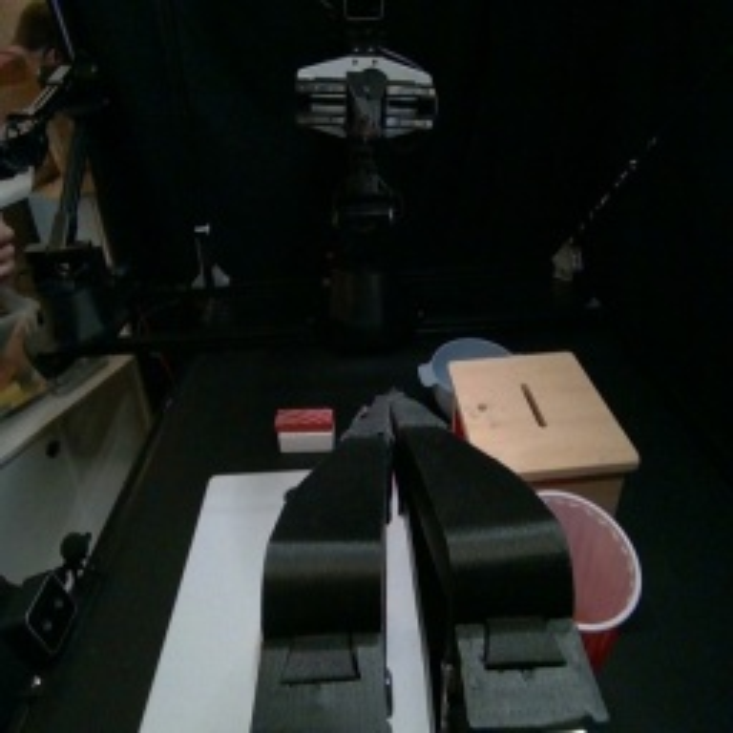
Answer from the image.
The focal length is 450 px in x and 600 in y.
The picture puts point (528, 93) at a depth of eighty-two centimetres.
Measured from the camera, the farther of point (187, 482) and point (634, 682) is point (187, 482).
Of the two, point (138, 491) and point (456, 84), the one nearest the camera is point (138, 491).
distance from point (138, 491) to point (276, 124) is roughly fifty-five centimetres
distance from point (178, 224) to point (634, 682) is roughly ninety centimetres
Point (528, 93) and point (456, 84) are thirteen centimetres apart.
In camera coordinates, point (276, 124) has a depth of eighty-three centimetres.
